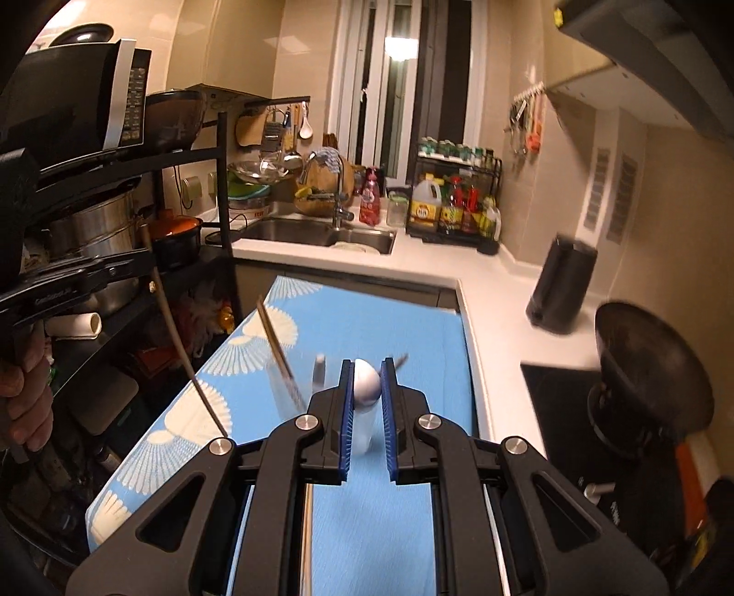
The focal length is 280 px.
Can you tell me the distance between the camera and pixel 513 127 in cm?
91.7

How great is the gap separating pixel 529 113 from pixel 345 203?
91.0cm

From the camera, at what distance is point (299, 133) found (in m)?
1.23

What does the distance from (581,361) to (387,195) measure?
3.814ft

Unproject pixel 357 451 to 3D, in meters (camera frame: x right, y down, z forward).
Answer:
(-0.013, 0.232, 0.390)

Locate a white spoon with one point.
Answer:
(366, 387)

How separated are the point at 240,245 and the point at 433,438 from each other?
42.32 inches

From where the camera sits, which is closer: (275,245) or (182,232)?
(182,232)

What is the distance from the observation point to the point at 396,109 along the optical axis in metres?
1.21

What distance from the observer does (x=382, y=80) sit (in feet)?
3.73

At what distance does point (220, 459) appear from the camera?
0.06m

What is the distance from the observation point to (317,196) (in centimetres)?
119.6

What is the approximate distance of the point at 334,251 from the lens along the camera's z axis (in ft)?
3.26

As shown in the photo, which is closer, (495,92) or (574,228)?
(574,228)

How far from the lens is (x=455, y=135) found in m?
1.21

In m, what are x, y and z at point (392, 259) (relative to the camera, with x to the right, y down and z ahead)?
(0.091, -0.145, 0.970)

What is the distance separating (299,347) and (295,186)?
105.4 cm

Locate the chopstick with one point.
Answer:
(182,354)

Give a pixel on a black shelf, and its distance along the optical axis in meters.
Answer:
(184, 160), 0.593 meters

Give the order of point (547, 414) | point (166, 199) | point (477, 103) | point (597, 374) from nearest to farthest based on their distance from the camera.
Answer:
point (547, 414), point (597, 374), point (166, 199), point (477, 103)
